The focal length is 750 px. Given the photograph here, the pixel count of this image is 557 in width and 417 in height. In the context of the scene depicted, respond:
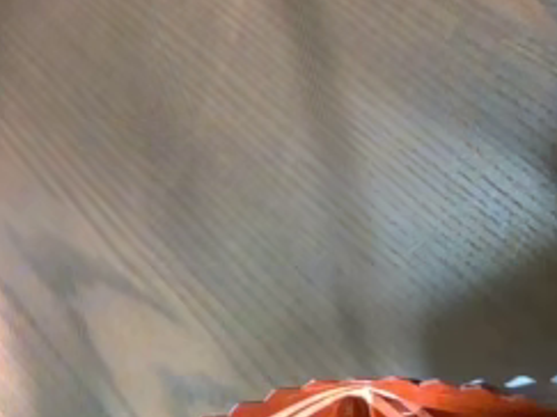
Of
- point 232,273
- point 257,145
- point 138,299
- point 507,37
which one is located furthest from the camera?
point 138,299

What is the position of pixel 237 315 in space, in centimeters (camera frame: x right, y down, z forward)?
(-1.5, 4.4, 31.5)

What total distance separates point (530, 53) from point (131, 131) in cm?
18.3

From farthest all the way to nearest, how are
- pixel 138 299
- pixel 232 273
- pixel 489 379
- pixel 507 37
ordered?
pixel 138 299
pixel 232 273
pixel 489 379
pixel 507 37

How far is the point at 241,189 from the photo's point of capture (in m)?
0.30

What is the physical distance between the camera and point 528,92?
0.21 meters

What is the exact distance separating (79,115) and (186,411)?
141 mm

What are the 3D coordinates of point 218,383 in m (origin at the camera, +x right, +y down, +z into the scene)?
(-0.024, 0.076, 0.330)

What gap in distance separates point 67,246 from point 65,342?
0.05 metres

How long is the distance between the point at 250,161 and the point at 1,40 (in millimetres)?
160

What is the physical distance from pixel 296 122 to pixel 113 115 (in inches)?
4.00

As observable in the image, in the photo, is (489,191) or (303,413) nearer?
(303,413)

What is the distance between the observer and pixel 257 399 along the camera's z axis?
0.32 m

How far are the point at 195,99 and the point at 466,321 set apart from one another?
5.50 inches

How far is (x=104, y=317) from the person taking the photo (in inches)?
14.74

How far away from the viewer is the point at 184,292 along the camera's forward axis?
13.13 inches

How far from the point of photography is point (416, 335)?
0.26m

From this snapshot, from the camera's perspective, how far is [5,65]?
1.268ft

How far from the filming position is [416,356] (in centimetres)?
25.8

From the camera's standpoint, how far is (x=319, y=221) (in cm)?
27.6

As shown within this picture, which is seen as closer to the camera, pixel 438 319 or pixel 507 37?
pixel 507 37

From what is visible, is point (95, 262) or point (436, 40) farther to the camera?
point (95, 262)

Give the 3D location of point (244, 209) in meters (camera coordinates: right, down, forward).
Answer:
(-0.012, 0.001, 0.301)
